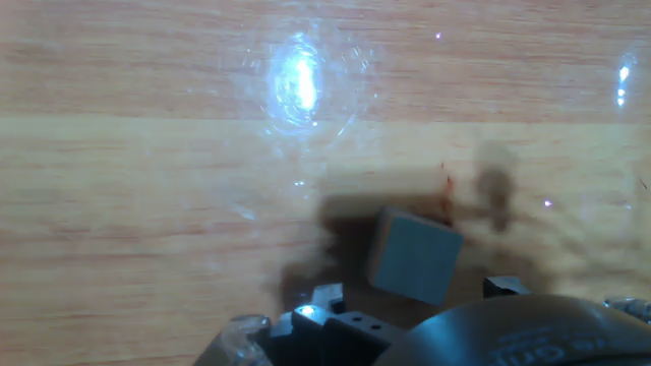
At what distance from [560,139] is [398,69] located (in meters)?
0.14

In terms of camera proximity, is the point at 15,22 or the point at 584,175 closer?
the point at 15,22

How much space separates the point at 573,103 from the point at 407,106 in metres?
0.12

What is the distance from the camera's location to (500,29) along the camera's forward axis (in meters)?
0.33

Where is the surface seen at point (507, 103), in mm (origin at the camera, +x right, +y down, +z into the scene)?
(128, -61, 339)

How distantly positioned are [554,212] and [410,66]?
6.24 inches

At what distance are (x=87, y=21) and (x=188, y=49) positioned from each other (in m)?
0.07

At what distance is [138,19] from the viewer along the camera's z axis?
1.008 feet

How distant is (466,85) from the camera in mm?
334

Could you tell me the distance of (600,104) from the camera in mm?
345

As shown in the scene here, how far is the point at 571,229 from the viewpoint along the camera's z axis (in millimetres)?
357

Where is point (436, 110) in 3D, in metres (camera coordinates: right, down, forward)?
(0.076, -0.055, 0.335)

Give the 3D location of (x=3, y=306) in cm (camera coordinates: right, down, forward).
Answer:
(-22.5, 8.2, 31.4)

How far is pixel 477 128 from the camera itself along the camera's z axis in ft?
1.11

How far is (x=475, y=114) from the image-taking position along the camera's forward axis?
338 mm

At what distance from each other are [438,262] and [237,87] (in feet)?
0.59

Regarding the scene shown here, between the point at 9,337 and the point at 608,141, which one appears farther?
the point at 608,141

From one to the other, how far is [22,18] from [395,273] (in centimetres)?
29.4

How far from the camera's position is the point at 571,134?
34.7cm

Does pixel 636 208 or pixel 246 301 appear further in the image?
pixel 636 208

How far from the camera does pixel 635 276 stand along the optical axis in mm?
367
